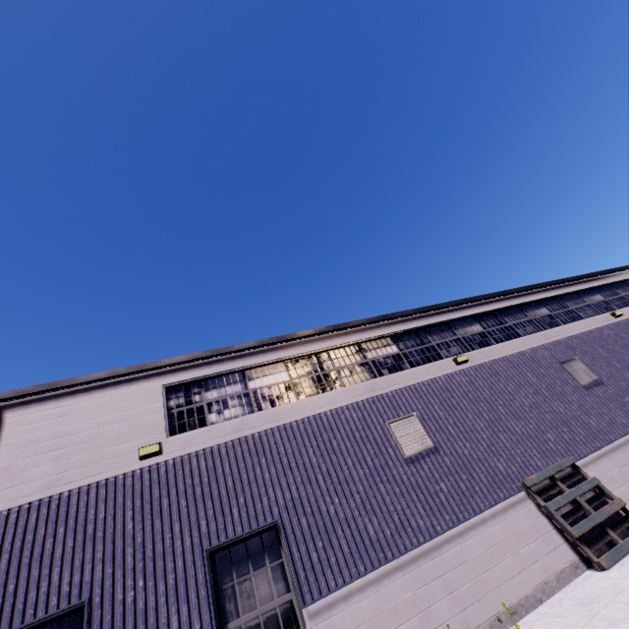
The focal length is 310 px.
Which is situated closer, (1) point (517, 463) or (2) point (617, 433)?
(1) point (517, 463)

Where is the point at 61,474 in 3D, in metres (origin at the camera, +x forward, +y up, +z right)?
(6.71, -3.41, -5.40)

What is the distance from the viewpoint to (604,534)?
7.17 metres

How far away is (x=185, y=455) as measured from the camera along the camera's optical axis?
7.33 metres

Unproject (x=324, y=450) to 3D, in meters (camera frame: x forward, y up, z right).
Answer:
(7.89, -3.42, 0.26)

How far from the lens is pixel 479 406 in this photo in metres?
9.48

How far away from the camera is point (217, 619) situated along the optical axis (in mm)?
5637

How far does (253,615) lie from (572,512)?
7.55m

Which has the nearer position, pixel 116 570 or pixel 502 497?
pixel 116 570

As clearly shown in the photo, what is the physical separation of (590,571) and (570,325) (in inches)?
354

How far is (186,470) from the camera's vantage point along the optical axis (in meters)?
7.12

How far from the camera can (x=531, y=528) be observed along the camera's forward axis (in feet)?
24.3

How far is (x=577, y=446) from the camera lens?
9062mm

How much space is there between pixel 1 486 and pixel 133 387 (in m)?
2.91

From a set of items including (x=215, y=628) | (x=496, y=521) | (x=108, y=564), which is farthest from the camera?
(x=496, y=521)

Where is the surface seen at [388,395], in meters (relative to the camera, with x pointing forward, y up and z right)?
(9.26, -2.39, 2.18)

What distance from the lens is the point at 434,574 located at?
21.4 feet

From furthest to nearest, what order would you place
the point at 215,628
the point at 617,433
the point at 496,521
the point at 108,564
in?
the point at 617,433
the point at 496,521
the point at 108,564
the point at 215,628

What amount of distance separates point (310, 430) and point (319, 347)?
2.76m

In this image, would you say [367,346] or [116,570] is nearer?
[116,570]

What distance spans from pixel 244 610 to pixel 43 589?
353 centimetres

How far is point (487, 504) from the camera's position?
7.61 metres

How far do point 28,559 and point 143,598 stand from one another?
2262 millimetres
